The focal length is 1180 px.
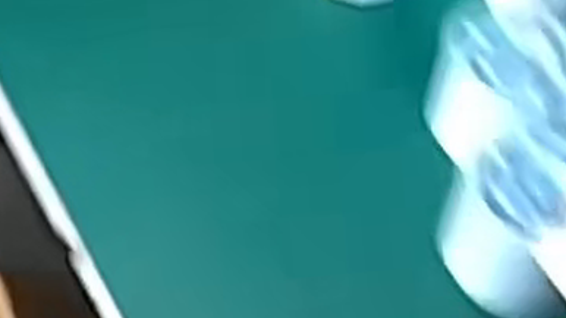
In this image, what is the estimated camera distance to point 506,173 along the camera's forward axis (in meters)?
0.469

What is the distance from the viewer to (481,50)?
0.495 meters

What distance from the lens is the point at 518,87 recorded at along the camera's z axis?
0.488 meters

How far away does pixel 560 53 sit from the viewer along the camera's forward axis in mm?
499

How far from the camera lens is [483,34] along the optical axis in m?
0.499

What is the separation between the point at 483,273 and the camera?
0.485 meters
